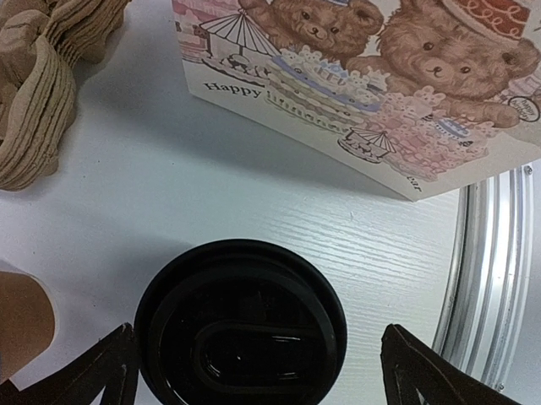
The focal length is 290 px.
* **pixel 444,236 depth from viewpoint:** 22.1 centimetres
* **farther item, pixel 215,363 vs pixel 192,175:** pixel 192,175
* **camera depth of pixel 50,41:** 13.4 centimetres
* **depth to pixel 361,294:** 20.4 centimetres
* **pixel 351,357 camera distance:** 19.4 centimetres
* **pixel 334,220 z distance from camera:** 21.1 centimetres
